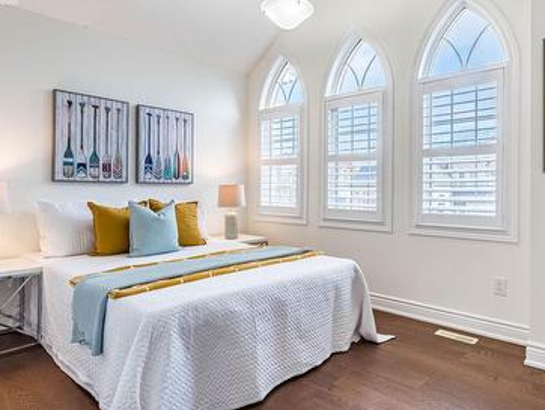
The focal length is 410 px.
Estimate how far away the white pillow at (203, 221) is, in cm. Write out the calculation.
Opposite edges: (202, 203), (204, 239)
Physical span ≈ 32.2 cm
Apparent span = √((204 − 202)² + (239 − 203)²) = 36 px
Depth = focal length × physical span / apparent span = 410 × 32.2 / 36 = 366.7 cm
